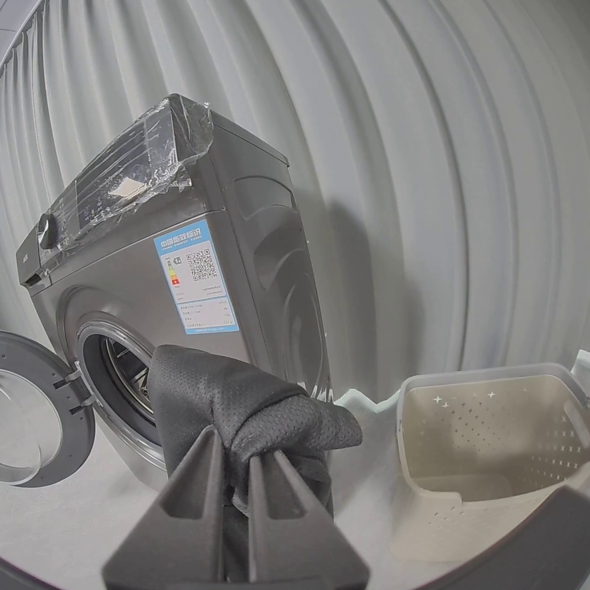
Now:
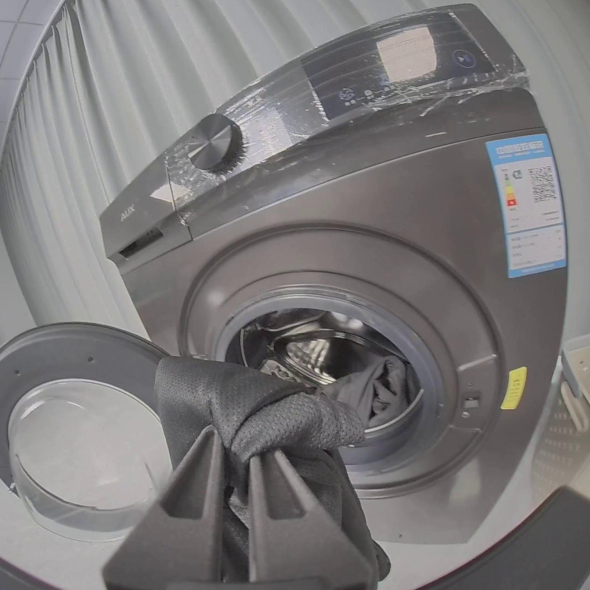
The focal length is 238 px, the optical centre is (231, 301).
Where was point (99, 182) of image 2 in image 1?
[46, 193]
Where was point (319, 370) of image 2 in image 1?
hidden
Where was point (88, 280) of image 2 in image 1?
hidden
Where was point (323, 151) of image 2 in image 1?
[84, 246]
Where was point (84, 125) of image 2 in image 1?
[37, 138]
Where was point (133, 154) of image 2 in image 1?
[72, 173]
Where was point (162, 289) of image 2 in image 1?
[48, 311]
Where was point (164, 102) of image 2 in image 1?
[97, 129]
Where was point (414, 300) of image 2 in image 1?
[148, 340]
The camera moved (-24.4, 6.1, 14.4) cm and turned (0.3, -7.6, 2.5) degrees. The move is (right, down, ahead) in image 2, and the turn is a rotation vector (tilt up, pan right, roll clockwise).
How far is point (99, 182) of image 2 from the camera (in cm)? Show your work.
In image 1: (46, 193)
Lens distortion: too large to triangulate
Estimated depth ≈ 110.5 cm
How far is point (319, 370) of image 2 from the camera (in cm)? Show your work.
In image 1: hidden, so can't triangulate
Estimated depth ≈ 63.7 cm
